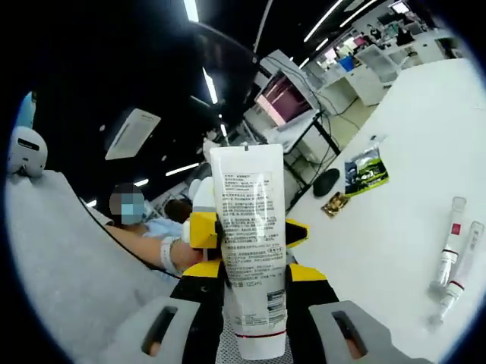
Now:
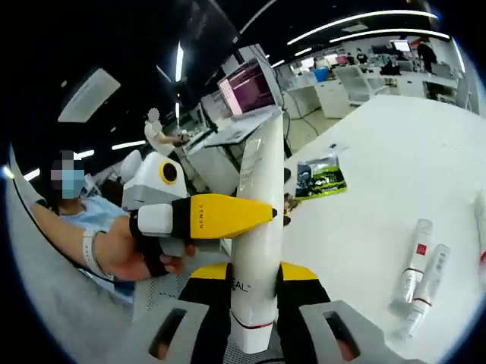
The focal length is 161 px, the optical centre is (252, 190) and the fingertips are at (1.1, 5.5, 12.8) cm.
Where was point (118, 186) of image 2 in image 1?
[184, 205]
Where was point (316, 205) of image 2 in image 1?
[362, 199]
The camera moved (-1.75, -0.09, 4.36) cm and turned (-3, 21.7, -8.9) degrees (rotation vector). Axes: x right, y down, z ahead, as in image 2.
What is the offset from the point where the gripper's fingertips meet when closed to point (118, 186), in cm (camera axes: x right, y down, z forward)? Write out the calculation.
Same point in image 1: (184, 205)
Lens distortion: too large to triangulate
Depth ~ 14.4 cm
Right of the camera ~ -16.1 cm
Down from the camera ~ -0.4 cm
Offset = (right, down, depth) - fingertips = (-16.1, -0.4, 14.4) - (1.1, 5.5, 12.8) = (-17.2, -5.9, 1.6) cm
Between the fingers? no
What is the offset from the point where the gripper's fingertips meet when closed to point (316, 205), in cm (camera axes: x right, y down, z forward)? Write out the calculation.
Same point in image 1: (362, 199)
Lens distortion: too large to triangulate
Depth ~ 29.7 cm
Right of the camera ~ 12.4 cm
Down from the camera ~ 2.9 cm
Offset = (right, down, depth) - fingertips = (12.4, 2.9, 29.7) - (1.1, 5.5, 12.8) = (11.3, -2.6, 16.9) cm
Between the fingers? no
